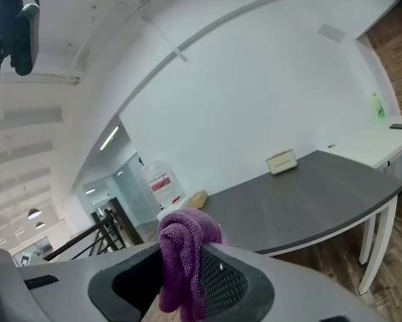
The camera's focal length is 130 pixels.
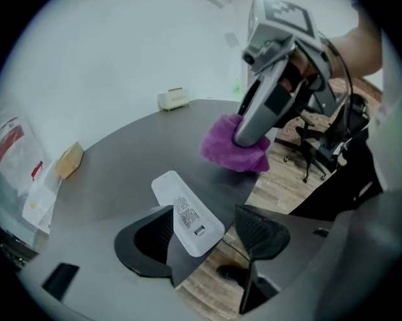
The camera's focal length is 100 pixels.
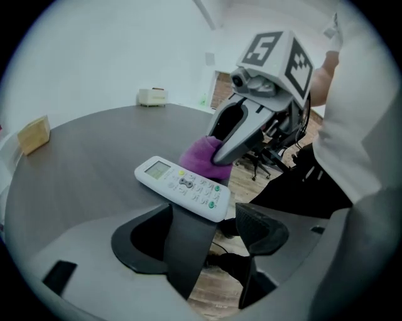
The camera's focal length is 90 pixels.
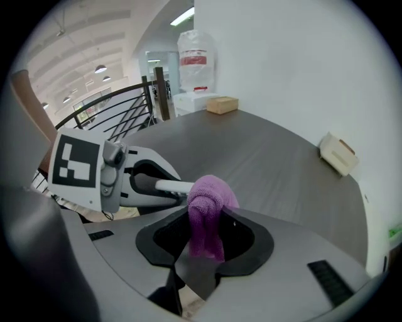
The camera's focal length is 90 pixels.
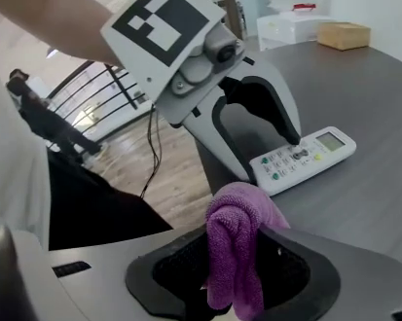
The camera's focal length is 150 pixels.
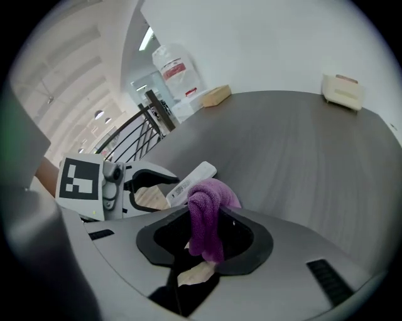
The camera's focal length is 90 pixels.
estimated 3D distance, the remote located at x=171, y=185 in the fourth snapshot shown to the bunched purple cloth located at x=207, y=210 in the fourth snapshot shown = 9.0 cm
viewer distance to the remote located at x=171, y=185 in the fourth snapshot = 15.4 cm
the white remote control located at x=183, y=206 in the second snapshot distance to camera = 11.2 cm
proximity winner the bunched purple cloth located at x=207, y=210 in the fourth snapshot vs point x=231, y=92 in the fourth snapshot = The bunched purple cloth located at x=207, y=210 in the fourth snapshot
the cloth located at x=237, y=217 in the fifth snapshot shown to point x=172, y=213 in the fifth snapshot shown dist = 108.3 cm
